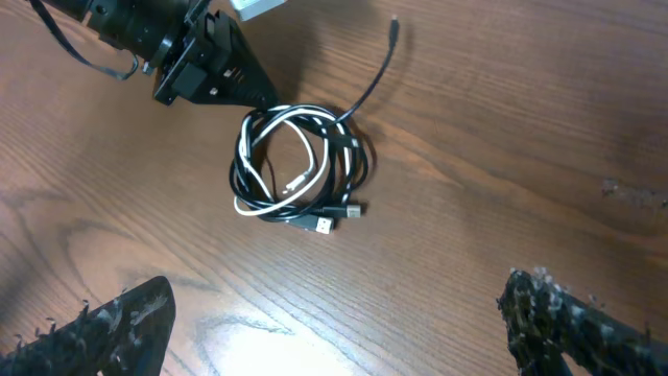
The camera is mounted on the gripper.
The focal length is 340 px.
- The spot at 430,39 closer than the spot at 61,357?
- no
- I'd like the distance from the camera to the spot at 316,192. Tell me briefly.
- I'd say 32.6 centimeters.
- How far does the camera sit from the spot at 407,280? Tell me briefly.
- Its depth is about 28.9 centimeters.
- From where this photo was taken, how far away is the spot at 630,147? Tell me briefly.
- 27.5 centimeters from the camera.
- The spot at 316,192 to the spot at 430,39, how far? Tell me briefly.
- Roughly 19.1 centimeters in a straight line.
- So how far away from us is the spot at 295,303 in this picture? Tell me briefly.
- About 30.6 centimeters.
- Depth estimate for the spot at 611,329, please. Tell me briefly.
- 6.7 centimeters or so.
